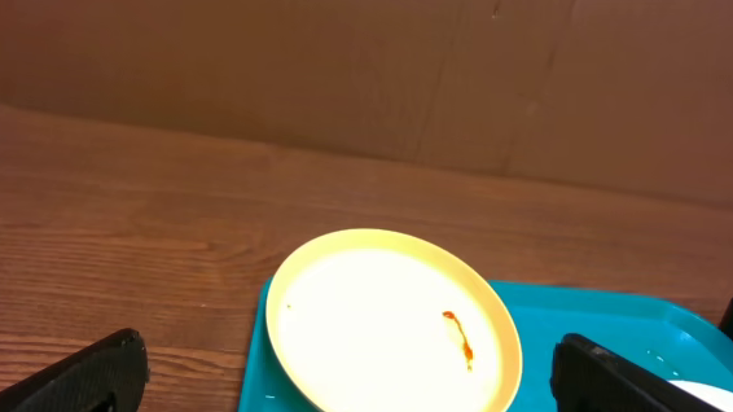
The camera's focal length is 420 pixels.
From where the picture was taken, the surface at (565, 210) is about 0.605 metres away.
Along the camera's viewing axis, the surface at (623, 296) is 0.409 metres out.
The distance from the camera to the surface at (315, 189) comes out to 0.516 metres.
Seen from the camera, the surface at (210, 176) lies further off than the surface at (349, 327) by about 0.169 metres.
The camera's distance to the surface at (369, 44) is greater than its distance to the surface at (108, 219) by 0.160 metres.
The surface at (565, 210) and the surface at (210, 176) sit about 0.482 metres from each other.
The Euclidean distance from the surface at (315, 189) to the surface at (623, 296) measures 0.344 metres.
The real-world distance between the surface at (349, 327) and the surface at (108, 219) is approximately 0.254 metres.
